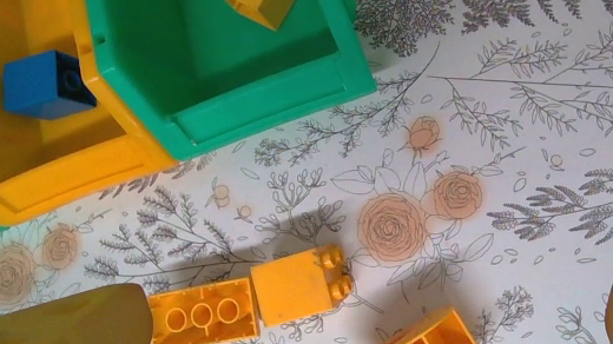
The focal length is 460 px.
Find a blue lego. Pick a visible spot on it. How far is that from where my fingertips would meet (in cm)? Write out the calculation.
Where the fingertips would meet: at (379, 304), depth ≈ 9.3 cm
Blue lego: at (44, 87), depth ≈ 27.9 cm
Ahead = object depth - fingertip depth = 27.9 - 9.3 = 18.6 cm
Right of the fingertips ≈ -20.3 cm
Down from the fingertips ≈ -6.1 cm
Distance = sqrt(ahead^2 + right^2 + down^2) = sqrt(18.6^2 + (-20.3)^2 + (-6.1)^2) = 28.2 cm
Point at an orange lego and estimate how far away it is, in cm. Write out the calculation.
Position in the image: (301, 285)
Edge pixels: (257, 298), (342, 273)
Apparent span = sqrt((342 - 257)^2 + (298 - 273)^2) = 89 px
True span ≈ 4.6 cm
Depth = focal length * true span / apparent span = 460 * 4.6 / 89 = 23.8 cm
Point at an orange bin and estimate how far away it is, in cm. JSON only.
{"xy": [48, 17], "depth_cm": 32.3}
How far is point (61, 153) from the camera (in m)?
0.306
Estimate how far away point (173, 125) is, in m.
0.241
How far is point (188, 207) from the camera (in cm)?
28.7
